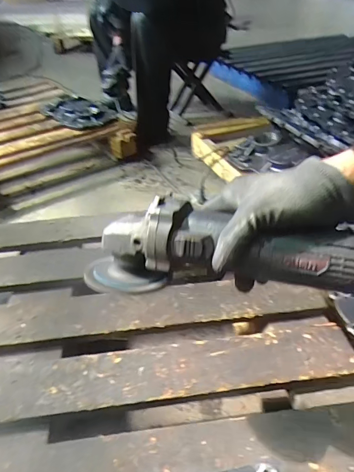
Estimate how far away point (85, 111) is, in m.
1.41
